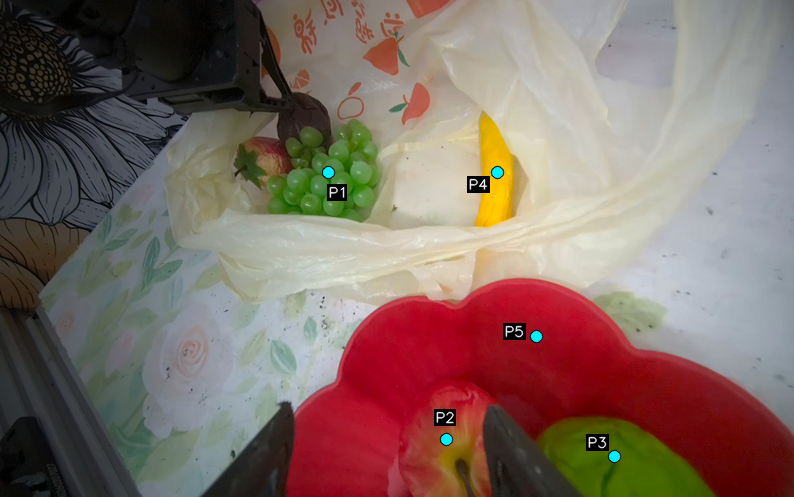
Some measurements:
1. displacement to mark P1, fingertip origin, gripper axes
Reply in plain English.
You'd move 0.050 m to the left, 0.044 m up and 0.189 m forward.
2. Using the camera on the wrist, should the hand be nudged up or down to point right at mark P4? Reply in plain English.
Shift up, then it points at mark P4.
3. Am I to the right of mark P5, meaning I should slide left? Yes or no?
no
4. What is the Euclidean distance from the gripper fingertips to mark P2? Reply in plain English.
My estimate: 0.054 m.
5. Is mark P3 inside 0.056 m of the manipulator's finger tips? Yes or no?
no
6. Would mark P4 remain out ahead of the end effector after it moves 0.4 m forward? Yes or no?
no
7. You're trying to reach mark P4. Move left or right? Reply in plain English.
Right!
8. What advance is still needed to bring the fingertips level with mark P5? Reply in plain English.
Still 0.071 m.
